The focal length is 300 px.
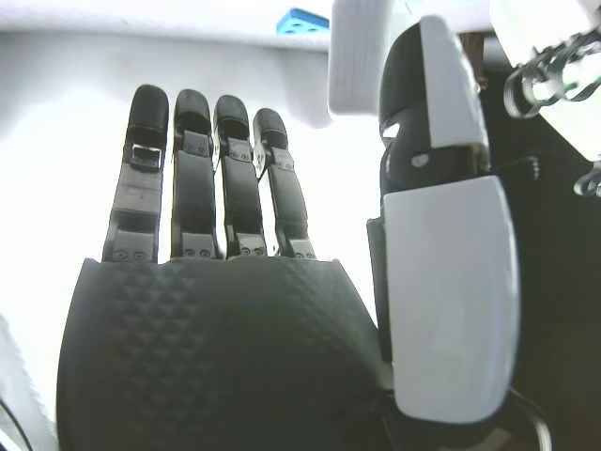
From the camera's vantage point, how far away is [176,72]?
35.5cm

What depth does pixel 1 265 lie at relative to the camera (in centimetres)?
32.9

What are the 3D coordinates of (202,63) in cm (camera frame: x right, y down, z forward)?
(-12.4, -22.2, 36.3)

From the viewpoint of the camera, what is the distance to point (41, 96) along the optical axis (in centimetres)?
30.6

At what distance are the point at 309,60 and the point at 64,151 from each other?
334mm

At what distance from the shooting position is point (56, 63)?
305 millimetres

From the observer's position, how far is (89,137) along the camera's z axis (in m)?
0.335

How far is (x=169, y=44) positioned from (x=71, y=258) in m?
0.286

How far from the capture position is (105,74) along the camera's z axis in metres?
0.326

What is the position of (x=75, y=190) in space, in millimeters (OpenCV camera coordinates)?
(-267, -61, 342)

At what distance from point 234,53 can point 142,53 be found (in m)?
0.109

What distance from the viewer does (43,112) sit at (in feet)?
1.020

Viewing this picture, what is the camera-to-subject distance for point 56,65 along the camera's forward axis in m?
0.305

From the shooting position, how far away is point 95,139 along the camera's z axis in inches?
13.30

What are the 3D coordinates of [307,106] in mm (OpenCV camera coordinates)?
(8, -197, 433)
